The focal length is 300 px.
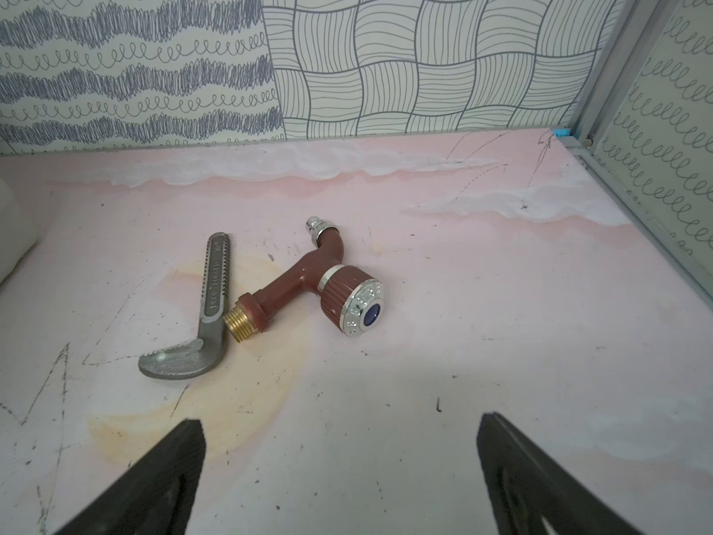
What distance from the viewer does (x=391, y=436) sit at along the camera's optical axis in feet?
0.548

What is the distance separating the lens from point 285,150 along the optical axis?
14.25 inches

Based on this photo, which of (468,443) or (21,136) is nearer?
(468,443)

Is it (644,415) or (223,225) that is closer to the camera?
(644,415)

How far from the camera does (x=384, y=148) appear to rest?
359 mm

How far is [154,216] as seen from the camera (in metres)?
0.289

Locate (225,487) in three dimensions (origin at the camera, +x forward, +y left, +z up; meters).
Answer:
(0.152, 0.068, -0.106)

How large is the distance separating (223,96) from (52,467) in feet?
1.233

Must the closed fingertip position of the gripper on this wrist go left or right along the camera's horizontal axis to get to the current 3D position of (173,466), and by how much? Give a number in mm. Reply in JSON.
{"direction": "left", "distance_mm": 43}

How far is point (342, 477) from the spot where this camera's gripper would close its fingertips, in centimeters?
7.8

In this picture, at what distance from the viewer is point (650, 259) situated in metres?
0.244

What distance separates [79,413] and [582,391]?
0.982 feet

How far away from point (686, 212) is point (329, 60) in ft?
1.291

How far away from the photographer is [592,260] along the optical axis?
0.245m

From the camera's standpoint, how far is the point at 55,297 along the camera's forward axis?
228mm

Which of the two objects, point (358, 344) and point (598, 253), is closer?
point (358, 344)

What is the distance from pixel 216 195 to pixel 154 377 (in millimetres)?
188

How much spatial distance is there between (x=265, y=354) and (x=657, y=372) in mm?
238

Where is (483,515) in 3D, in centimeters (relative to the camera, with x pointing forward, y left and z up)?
(14.7, -5.9, -10.8)

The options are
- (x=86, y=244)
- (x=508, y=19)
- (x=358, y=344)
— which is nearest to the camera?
(x=358, y=344)

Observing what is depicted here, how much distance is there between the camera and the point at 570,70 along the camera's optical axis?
0.373 m

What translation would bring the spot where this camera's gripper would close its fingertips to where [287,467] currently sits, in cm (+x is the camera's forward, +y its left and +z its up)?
(6.2, 3.1, -5.0)

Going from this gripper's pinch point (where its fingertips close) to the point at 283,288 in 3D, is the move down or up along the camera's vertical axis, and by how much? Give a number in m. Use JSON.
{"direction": "up", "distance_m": 0.036}

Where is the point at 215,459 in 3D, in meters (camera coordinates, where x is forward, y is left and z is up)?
(0.159, 0.077, -0.097)

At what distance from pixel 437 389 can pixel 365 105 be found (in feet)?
1.106

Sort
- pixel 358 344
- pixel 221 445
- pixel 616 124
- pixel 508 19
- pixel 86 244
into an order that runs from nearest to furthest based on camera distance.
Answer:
pixel 221 445
pixel 358 344
pixel 86 244
pixel 508 19
pixel 616 124

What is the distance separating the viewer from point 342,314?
0.591 ft
